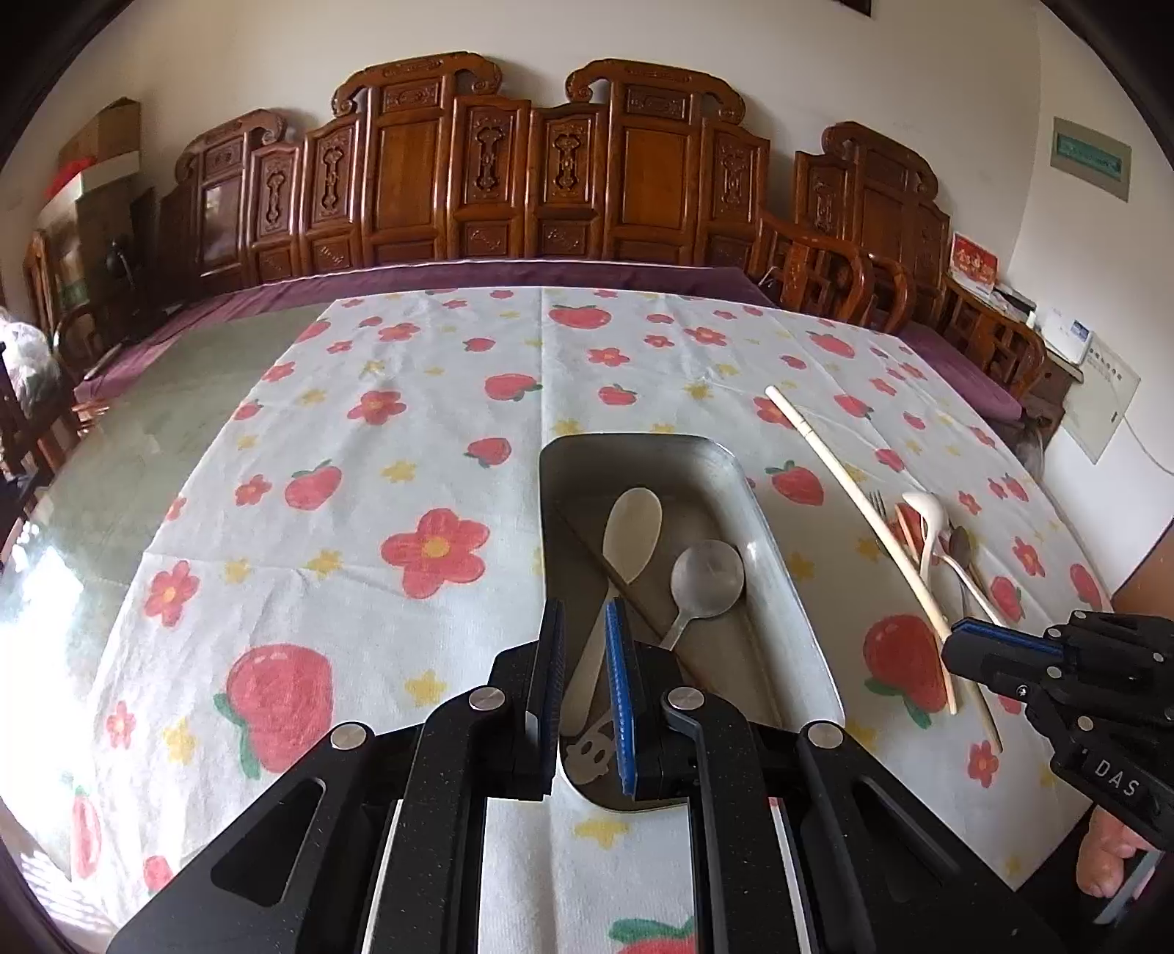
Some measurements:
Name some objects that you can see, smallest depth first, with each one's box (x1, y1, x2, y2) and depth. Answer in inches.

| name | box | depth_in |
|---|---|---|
| metal tray | [539, 434, 844, 811] | 8.9 |
| metal spoon | [660, 539, 745, 650] | 9.7 |
| white plastic spoon | [559, 488, 662, 736] | 10.5 |
| floral tablecloth | [73, 288, 1106, 952] | 10.6 |
| metal spoon | [941, 526, 1008, 627] | 11.2 |
| metal spoon | [946, 522, 972, 618] | 11.3 |
| white plastic spoon | [903, 491, 947, 583] | 11.4 |

